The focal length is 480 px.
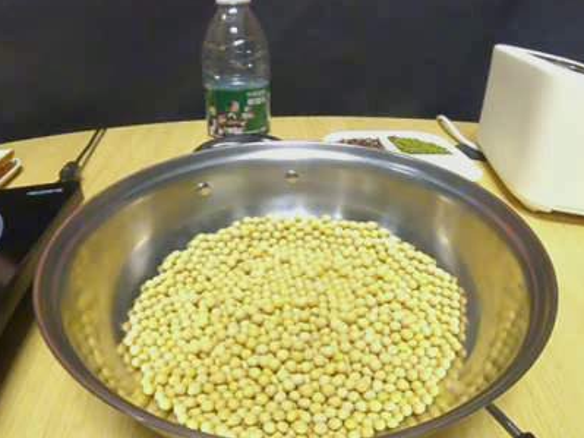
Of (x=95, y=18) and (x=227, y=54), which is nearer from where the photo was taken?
(x=227, y=54)

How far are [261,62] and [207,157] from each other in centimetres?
14.1

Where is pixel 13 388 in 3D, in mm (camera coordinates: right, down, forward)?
(-155, 100, 210)

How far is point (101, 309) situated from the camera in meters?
0.225

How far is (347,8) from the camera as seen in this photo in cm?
65.3

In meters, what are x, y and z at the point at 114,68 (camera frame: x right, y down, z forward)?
(-0.267, -0.277, 0.662)

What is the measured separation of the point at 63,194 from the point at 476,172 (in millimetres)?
395

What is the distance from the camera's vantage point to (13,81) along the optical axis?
25.14 inches

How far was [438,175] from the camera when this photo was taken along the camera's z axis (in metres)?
0.292

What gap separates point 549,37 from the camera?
0.667 metres

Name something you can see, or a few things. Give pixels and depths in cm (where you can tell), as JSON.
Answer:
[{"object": "water bottle", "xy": [236, 62]}, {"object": "white box-shaped appliance", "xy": [561, 129], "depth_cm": 36.0}, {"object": "steel pot", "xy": [111, 251], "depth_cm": 25.4}]

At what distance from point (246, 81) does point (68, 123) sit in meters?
0.448

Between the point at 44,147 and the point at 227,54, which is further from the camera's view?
the point at 44,147

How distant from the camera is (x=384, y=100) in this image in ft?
2.409

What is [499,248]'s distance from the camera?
241 millimetres

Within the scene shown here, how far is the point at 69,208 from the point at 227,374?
0.195 metres

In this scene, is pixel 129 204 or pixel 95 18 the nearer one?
pixel 129 204

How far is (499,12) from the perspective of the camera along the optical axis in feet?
2.153
